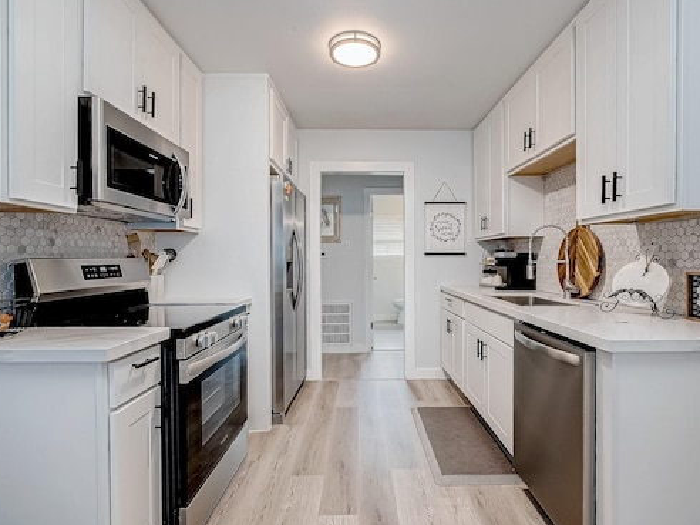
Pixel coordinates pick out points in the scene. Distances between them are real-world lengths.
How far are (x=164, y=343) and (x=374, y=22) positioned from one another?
1864mm

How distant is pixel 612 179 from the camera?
194 centimetres

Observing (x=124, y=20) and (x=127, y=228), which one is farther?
(x=127, y=228)

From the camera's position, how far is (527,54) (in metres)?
2.72

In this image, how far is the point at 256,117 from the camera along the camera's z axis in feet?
9.99

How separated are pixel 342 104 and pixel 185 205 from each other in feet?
5.19

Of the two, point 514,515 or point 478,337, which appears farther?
point 478,337

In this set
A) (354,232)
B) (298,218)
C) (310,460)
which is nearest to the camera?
(310,460)

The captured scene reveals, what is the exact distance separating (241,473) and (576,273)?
2.31 meters

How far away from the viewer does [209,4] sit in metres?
2.25

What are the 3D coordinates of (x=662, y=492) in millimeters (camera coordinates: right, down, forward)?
(1002, 739, 1418)

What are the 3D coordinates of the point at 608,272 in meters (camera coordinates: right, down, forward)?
(1.49, 0.06, 2.57)

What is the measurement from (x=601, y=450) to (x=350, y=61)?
2.29 m

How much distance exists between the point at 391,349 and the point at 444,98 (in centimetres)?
330

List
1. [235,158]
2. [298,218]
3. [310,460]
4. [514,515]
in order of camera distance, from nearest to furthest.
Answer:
1. [514,515]
2. [310,460]
3. [235,158]
4. [298,218]

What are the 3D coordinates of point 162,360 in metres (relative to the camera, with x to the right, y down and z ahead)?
(-0.70, 0.37, 1.72)

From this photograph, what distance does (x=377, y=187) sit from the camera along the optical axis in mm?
5603

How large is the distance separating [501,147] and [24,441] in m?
3.29

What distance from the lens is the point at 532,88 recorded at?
2827 millimetres

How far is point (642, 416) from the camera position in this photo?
142cm

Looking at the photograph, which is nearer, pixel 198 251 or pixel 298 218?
pixel 198 251

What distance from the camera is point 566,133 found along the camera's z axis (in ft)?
7.84

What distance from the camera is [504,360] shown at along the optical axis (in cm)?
243
